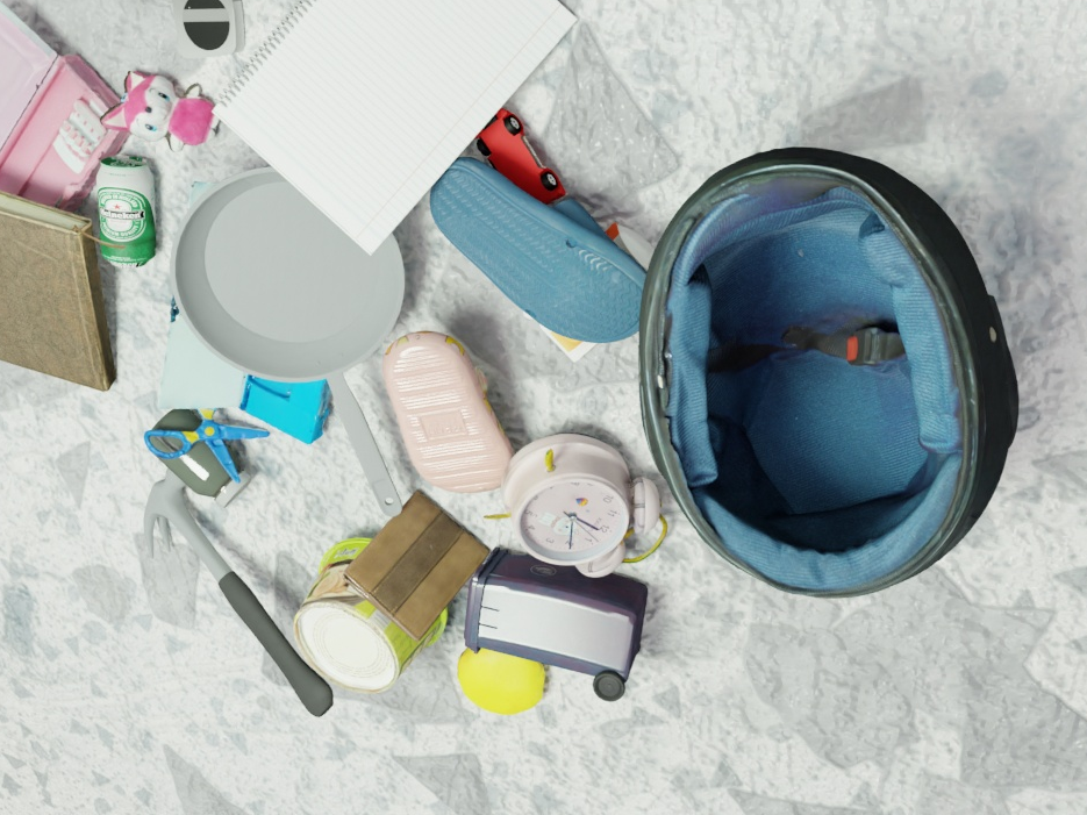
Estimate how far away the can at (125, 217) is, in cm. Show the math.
Endpoints: (124, 154), (126, 265)
True size ≈ 10.7 cm
Size in pixels = sqrt((126 - 124)^2 + (265 - 154)^2) = 111 px
Focal length ≈ 1070 px
Depth = focal length * true size / size in pixels = 1070 * 10.7 / 111 = 103.1 cm
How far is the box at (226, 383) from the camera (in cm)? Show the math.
Endpoints: (213, 184), (213, 410)
True size ≈ 21.4 cm
Size in pixels = 410 - 184 = 226 px
Depth = focal length * true size / size in pixels = 1070 * 21.4 / 226 = 101.3 cm
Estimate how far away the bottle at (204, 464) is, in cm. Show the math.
Endpoints: (144, 438), (252, 476)
True size ≈ 12.0 cm
Size in pixels = sqrt((252 - 144)^2 + (476 - 438)^2) = 114 px
Depth = focal length * true size / size in pixels = 1070 * 12.0 / 114 = 112.6 cm
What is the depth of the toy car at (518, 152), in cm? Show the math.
Endpoints: (489, 121), (556, 201)
True size ≈ 8.7 cm
Size in pixels = sqrt((556 - 489)^2 + (201 - 121)^2) = 104 px
Depth = focal length * true size / size in pixels = 1070 * 8.7 / 104 = 89.5 cm
